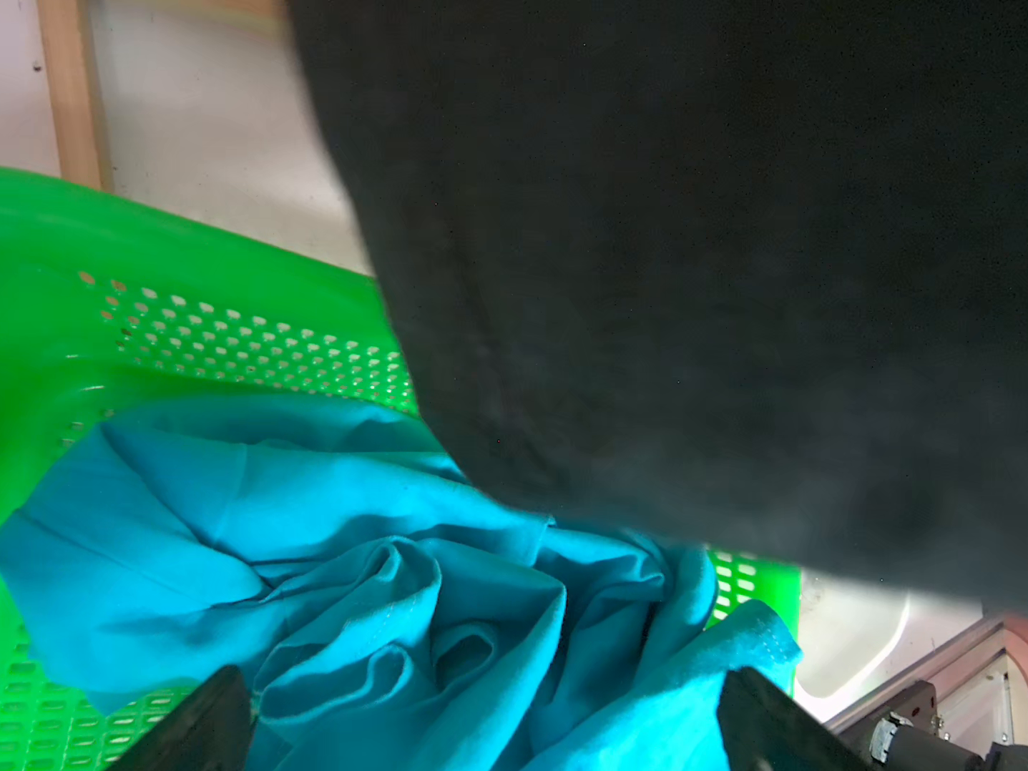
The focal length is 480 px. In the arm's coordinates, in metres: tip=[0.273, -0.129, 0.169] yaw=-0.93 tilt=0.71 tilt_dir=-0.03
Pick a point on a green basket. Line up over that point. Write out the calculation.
Green basket: at (2, 305)
Going straight down, the gripper lands at: (381, 602)
Gap right in the picture: about -0.098 m
Gap up in the picture: about 0.081 m
Picture right, in the arm's axes = (cos(yaw), sin(yaw)) = (cos(-0.93), sin(-0.93)) = (0.598, -0.802)
Picture up, in the arm's axes = (-sin(yaw), cos(yaw)) = (0.802, 0.598)
Move = gap right * picture right + gap up * picture up = -0.098 * (0.598, -0.802) + 0.081 * (0.802, 0.598) = (0.006, 0.127) m
New position = tip + move = (0.273, -0.129) + (0.006, 0.127) = (0.279, -0.002) m
Length of the move = sqrt(0.006^2 + 0.127^2) = 0.127 m
Lined up already (within 0.02 m)? 0.127 >= 0.02, so no
